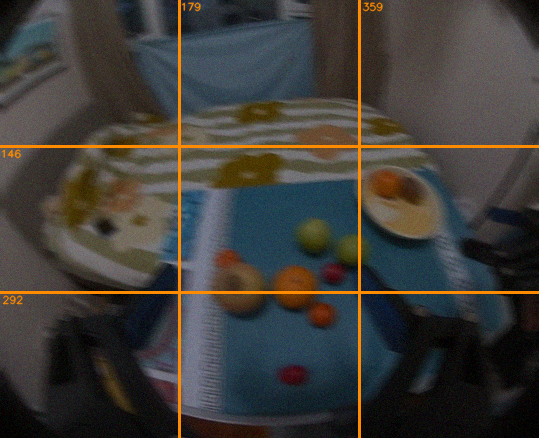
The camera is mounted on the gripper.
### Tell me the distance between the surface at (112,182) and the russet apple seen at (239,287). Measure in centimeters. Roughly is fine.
91 cm.

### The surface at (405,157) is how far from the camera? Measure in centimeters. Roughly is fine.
75 cm.

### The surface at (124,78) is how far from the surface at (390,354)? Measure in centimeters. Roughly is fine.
192 cm.

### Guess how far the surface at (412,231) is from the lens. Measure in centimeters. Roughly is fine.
33 cm.

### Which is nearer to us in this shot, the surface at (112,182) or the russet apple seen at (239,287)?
The russet apple seen at (239,287).

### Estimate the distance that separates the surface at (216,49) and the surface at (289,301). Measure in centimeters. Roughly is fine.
159 cm.

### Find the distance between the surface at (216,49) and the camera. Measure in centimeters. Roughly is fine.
114 cm.

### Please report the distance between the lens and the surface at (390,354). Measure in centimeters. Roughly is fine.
20 cm.

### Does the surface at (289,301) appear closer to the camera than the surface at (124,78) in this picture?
Yes.

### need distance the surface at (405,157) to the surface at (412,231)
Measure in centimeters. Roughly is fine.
59 cm.

